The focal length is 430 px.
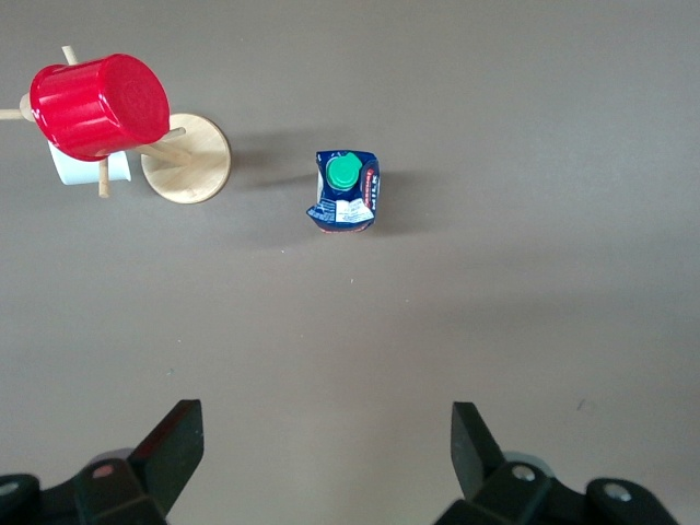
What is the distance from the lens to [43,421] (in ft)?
2.136

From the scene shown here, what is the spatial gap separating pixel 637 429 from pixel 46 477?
919 mm

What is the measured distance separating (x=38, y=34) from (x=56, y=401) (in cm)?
53.4

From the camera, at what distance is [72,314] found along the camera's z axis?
0.630 m

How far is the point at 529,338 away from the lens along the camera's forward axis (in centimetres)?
62.6

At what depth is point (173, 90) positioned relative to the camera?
59.0 cm

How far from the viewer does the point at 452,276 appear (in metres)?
0.616

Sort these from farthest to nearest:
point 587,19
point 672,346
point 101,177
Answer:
point 672,346
point 587,19
point 101,177

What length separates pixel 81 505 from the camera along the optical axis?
0.301 feet

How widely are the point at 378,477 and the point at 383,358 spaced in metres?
0.192

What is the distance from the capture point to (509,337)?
626 mm

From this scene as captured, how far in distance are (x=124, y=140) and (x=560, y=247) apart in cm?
55.9

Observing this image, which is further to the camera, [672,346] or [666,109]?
[672,346]

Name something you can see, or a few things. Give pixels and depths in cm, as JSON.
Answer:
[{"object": "milk", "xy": [345, 190], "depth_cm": 41.3}]

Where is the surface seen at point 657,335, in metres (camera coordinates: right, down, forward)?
(0.451, 0.101, 0.622)

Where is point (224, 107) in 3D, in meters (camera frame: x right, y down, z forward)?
(-0.181, -0.224, 0.593)

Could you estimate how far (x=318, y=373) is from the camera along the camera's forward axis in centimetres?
63.6

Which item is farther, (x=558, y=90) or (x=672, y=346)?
(x=672, y=346)
